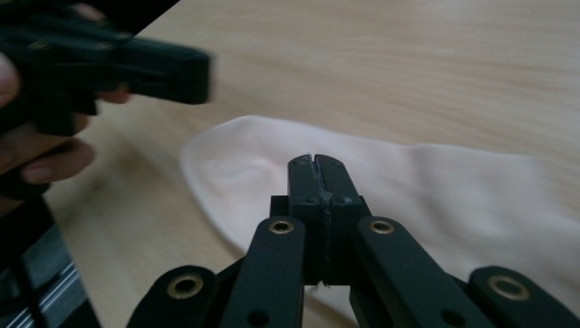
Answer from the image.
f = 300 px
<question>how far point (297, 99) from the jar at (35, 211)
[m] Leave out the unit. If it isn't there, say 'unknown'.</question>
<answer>unknown</answer>
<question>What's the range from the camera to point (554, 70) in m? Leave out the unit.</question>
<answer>0.158</answer>
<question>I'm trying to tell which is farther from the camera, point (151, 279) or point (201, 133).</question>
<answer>point (201, 133)</answer>
